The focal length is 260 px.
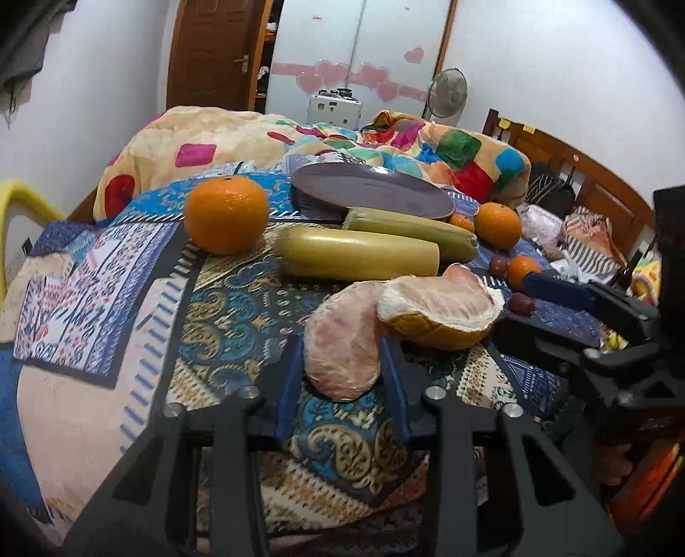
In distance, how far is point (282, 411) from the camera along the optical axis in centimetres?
7.1

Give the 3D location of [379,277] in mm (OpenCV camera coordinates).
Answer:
(22, 1, 165)

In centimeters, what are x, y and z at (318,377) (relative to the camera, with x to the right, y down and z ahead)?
(-1.1, 4.4, 10.8)

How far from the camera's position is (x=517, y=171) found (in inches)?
23.76

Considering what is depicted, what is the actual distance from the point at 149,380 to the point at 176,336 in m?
0.031

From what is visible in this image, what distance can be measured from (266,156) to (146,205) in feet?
1.115

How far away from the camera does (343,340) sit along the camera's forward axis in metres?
0.116

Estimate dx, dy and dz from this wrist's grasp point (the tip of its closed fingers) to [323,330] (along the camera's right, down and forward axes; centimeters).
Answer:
(-0.9, -1.0, -1.2)

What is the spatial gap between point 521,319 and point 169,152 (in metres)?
0.671

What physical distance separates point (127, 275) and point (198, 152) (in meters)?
0.452

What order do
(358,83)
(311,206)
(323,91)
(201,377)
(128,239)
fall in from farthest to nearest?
(358,83) → (323,91) → (311,206) → (128,239) → (201,377)

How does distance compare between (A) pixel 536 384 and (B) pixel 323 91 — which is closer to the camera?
(A) pixel 536 384

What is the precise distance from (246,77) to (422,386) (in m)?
2.730

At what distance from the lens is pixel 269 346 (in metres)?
0.127

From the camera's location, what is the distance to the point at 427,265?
16.5cm

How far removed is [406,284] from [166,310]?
0.455 ft

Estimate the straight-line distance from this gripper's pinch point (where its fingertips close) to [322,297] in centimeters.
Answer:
4.0

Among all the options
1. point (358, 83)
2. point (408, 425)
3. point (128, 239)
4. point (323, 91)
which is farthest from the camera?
point (358, 83)

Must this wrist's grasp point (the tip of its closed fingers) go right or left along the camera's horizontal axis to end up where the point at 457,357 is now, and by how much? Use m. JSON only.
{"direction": "right", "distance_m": 0.065}

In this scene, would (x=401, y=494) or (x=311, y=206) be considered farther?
(x=311, y=206)

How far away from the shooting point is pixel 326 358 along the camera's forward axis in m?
0.111

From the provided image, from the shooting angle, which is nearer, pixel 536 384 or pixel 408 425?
pixel 408 425

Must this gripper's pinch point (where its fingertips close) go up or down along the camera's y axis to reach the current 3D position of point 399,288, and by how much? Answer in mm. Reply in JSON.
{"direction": "up", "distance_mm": 28}

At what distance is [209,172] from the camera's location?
41.1cm

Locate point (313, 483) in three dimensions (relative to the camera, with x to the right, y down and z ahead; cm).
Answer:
(-1.1, 7.9, 7.7)

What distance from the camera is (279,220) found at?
0.232m

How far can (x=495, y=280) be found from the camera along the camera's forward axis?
0.211 m
